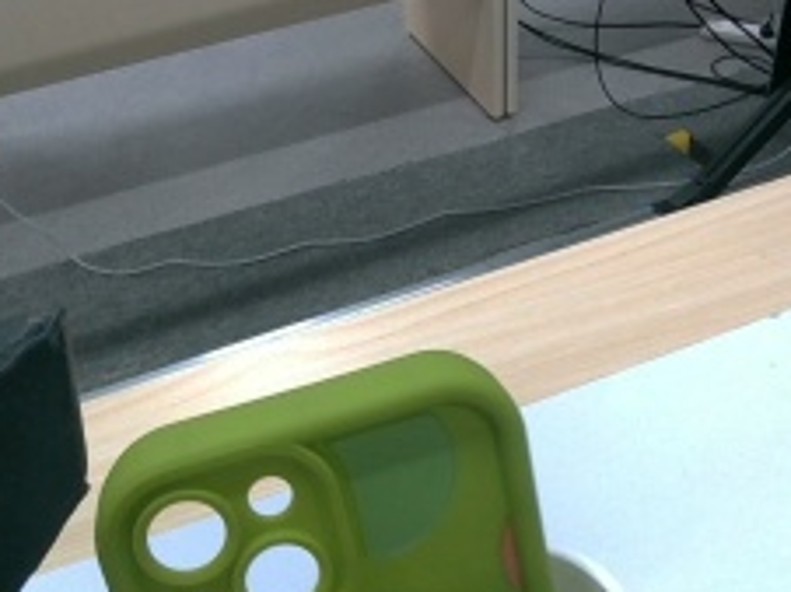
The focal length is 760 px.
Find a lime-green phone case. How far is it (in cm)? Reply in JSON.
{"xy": [348, 583], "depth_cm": 13.3}
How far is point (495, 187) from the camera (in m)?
1.540
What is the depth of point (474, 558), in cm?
13.9
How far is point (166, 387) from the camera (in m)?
0.350
